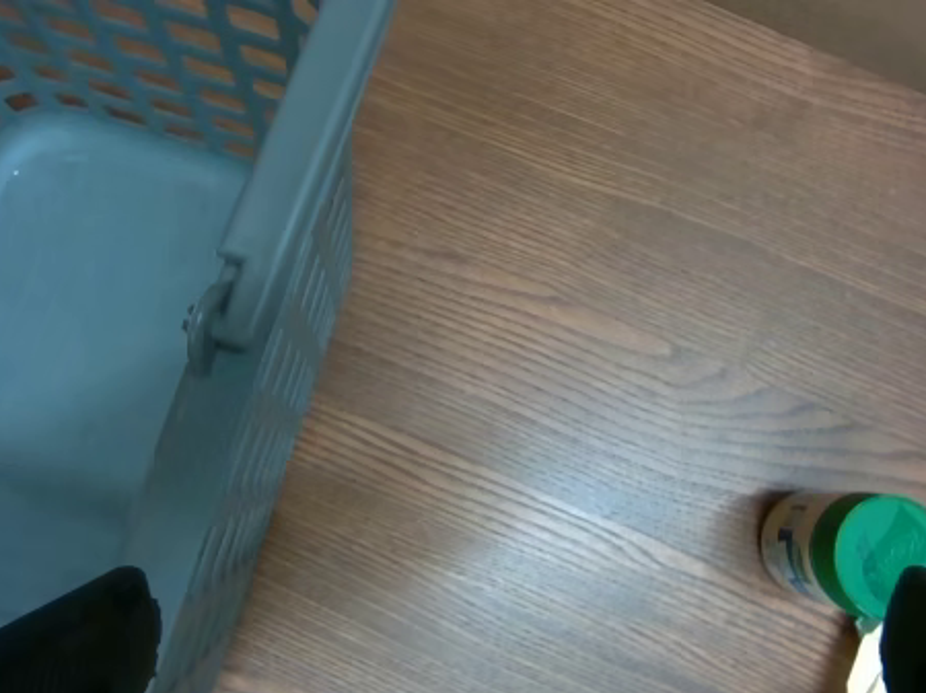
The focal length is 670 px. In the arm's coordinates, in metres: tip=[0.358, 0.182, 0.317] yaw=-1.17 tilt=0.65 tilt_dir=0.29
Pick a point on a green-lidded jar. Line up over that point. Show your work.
Green-lidded jar: pixel (842, 537)
Where the gripper would land: (438, 523)
Offset right in the image ≈ 0.173 m
Offset up in the image ≈ -0.001 m
Image right, in the arm's axes = (cos(yaw), sin(yaw)) = (cos(-1.17), sin(-1.17)) = (0.390, -0.921)
Image up, in the arm's axes = (-sin(yaw), cos(yaw)) = (0.921, 0.390)
Move = offset right × image right + offset up × image up = 0.173 × (0.390, -0.921) + (-0.001) × (0.921, 0.390) = (0.067, -0.160) m
Goal = tip + move = (0.358, 0.182) + (0.067, -0.160) = (0.425, 0.022) m
Distance to move = √(0.067² + (-0.160)²) = 0.173 m
Lined up already (within 0.02 m)? 0.173 ≥ 0.02, so no
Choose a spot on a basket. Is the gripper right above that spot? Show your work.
Basket: pixel (87, 184)
Where the gripper would land: (438, 523)
Offset right in the image ≈ -0.228 m
Offset up in the image ≈ 0.207 m
Image right, in the arm's axes = (cos(yaw), sin(yaw)) = (cos(-1.17), sin(-1.17)) = (0.390, -0.921)
Image up, in the arm's axes = (-sin(yaw), cos(yaw)) = (0.921, 0.390)
Move = offset right × image right + offset up × image up = -0.228 × (0.390, -0.921) + 0.207 × (0.921, 0.390) = (0.102, 0.291) m
Goal = tip + move = (0.358, 0.182) + (0.102, 0.291) = (0.460, 0.473) m
Distance to move = √(0.102² + 0.291²) = 0.308 m
Lined up (within 0.02 m)? 0.308 ≥ 0.02, so no
